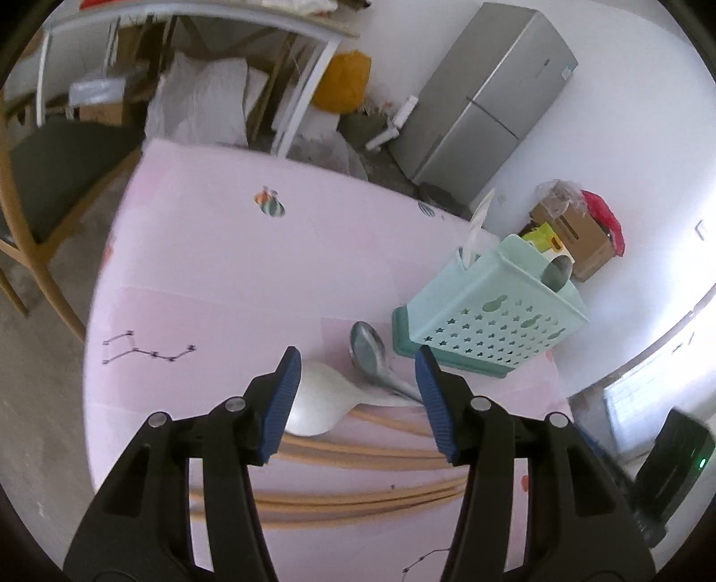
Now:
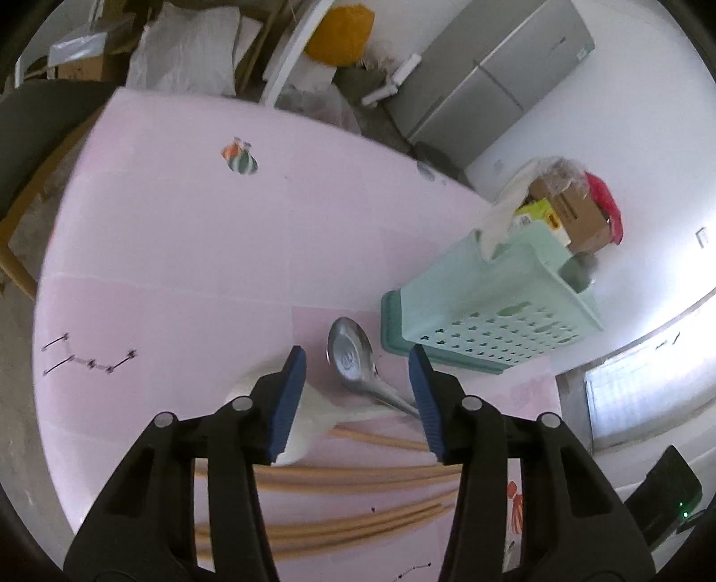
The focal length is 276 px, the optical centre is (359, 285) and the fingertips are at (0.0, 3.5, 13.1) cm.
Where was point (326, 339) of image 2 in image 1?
[348, 340]
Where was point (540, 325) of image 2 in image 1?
[524, 319]
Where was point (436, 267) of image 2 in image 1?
[432, 281]
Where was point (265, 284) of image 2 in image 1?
[298, 300]
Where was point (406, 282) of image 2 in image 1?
[411, 298]
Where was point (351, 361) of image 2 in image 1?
[370, 355]
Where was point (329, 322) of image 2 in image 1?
[350, 327]
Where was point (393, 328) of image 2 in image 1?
[402, 334]
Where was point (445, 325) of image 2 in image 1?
[442, 324]
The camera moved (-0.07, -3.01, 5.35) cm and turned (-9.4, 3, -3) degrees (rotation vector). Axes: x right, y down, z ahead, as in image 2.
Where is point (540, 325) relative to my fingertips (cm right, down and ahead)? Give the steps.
In image 1: (524, 319)
Lens distortion: noticeable, but triangulation still works here
Corrected for the turn = (524, 319) rotated by (9.4, -3, 3) degrees = (503, 281)
Disparity in y = 281 - 325 = -44 px
Pixels from centre = 281 - 285 = -4 px
Depth = (focal length · move down - pixels from centre · move ahead) / disparity = (276 · (-3.01) - (-4) · 5.35) / (-44) = (-830.76 - (-21.4)) / (-44) = -809.36 / (-44) = 18.4 cm
Right of the camera ≈ 14.4 cm
Down from the camera ≈ 3.2 cm
From the fingertips = (right, down, depth) - fingertips = (14.4, 3.2, 18.4) - (0.0, 3.5, 13.1) = (14.4, -0.3, 5.3) cm
Between the fingers? no
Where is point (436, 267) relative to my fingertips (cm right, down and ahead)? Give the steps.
In image 1: (432, 281)
Lens distortion: small
Corrected for the turn = (432, 281) rotated by (9.4, -3, 3) degrees = (419, 239)
Disparity in y = 239 - 267 = -28 px
Pixels from centre = 239 - 285 = -46 px
Depth = (focal length · move down - pixels from centre · move ahead) / disparity = (276 · (-3.01) - (-46) · 5.35) / (-28) = (-830.76 - (-246.1)) / (-28) = -584.66 / (-28) = 20.9 cm
Right of the camera ≈ 6.0 cm
Down from the camera ≈ -1.4 cm
From the fingertips = (right, down, depth) - fingertips = (6.0, -1.4, 20.9) - (0.0, 3.5, 13.1) = (6.0, -4.9, 7.8) cm
Between the fingers? no
